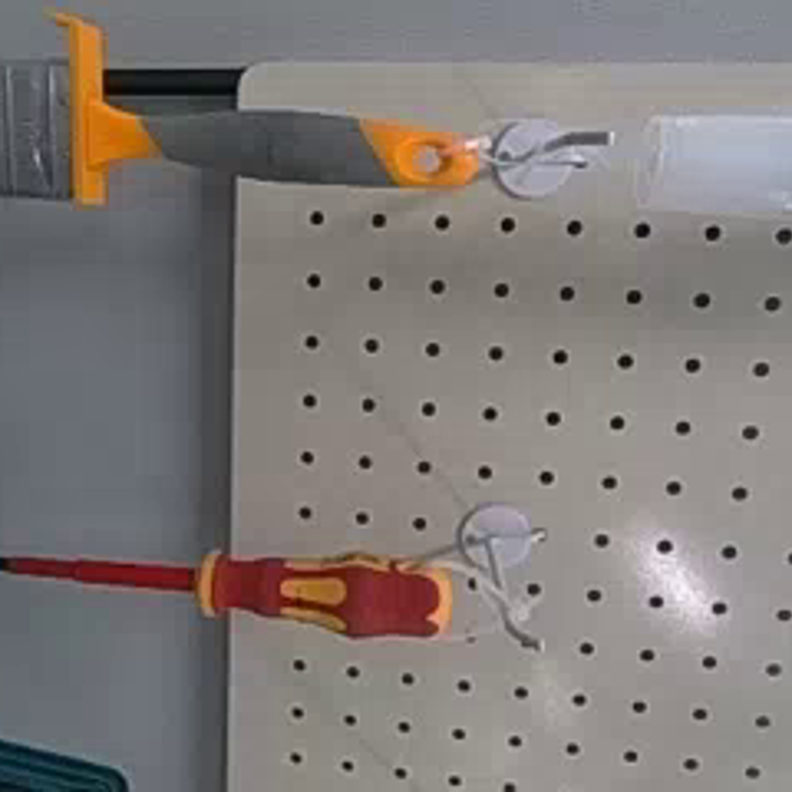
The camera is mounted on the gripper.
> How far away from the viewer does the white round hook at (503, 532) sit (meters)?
0.346 meters.
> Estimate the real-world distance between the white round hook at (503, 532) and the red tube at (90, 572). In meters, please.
Roughly 0.191 meters in a straight line.
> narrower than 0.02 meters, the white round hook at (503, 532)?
No
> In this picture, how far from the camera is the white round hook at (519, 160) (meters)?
Depth: 0.304 meters.
